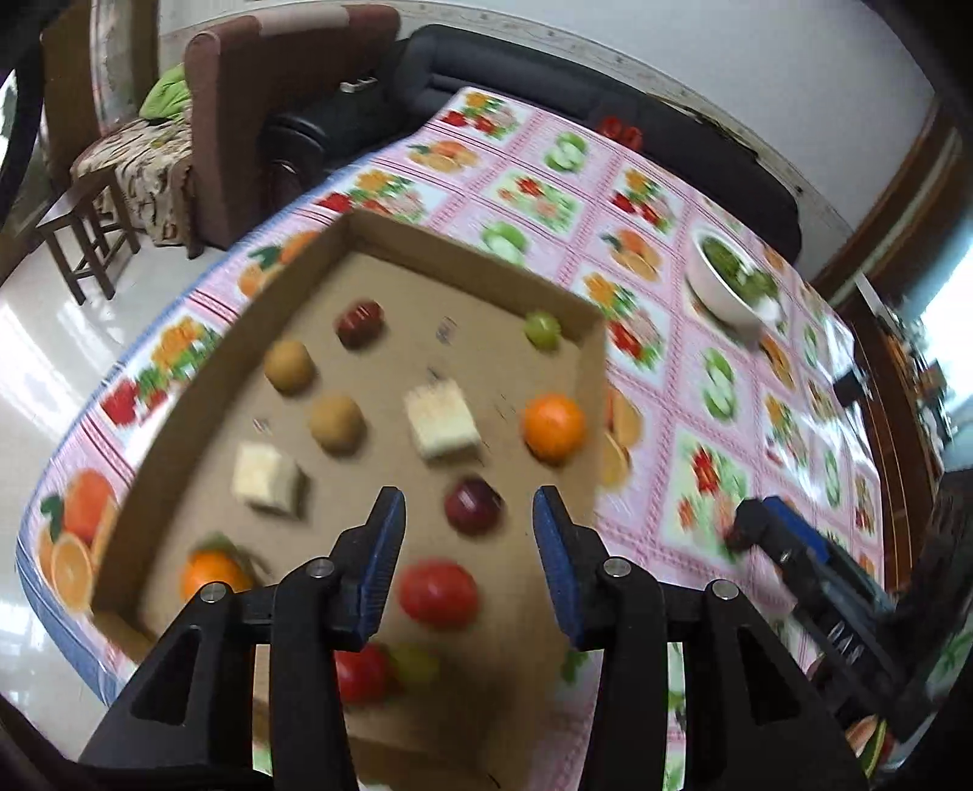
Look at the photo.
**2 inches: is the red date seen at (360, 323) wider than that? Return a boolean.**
false

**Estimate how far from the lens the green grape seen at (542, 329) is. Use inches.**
The depth is 10.0 inches.

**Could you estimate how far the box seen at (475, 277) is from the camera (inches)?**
10.2 inches from the camera.

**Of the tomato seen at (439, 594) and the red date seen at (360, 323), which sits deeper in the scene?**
The red date lies farther out.

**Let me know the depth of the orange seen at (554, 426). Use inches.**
It's about 7.9 inches away.

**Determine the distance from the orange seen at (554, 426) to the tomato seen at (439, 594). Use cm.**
Roughly 10.6 centimeters in a straight line.

